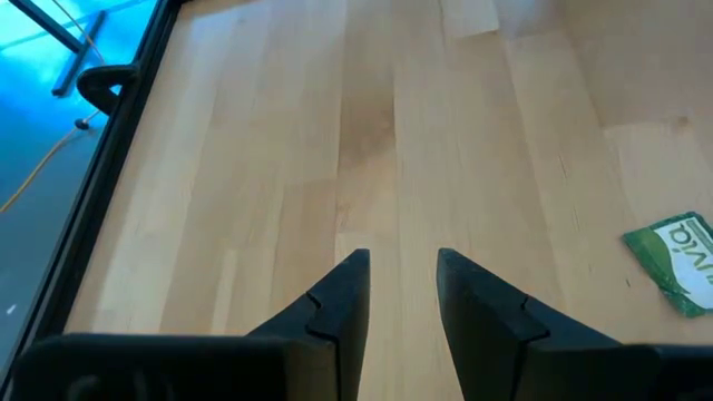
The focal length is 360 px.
Prompt: Is pixel [245, 252] less than 9 inches out from the lens? Yes or no?
Response: no

Prompt: Which one's further back, pixel [111, 104] or pixel [87, 232]?
Response: pixel [111, 104]

Prompt: At what distance from the camera does pixel [362, 280] appear in inches? Digits only.
Response: 3.4

Prompt: does pixel [339, 230] sit further than 24 inches away from the lens
Yes or no?
Response: no

Prompt: How far into the scene is pixel [215, 306], counting from the camera in inches? Digits only.
Response: 10.5

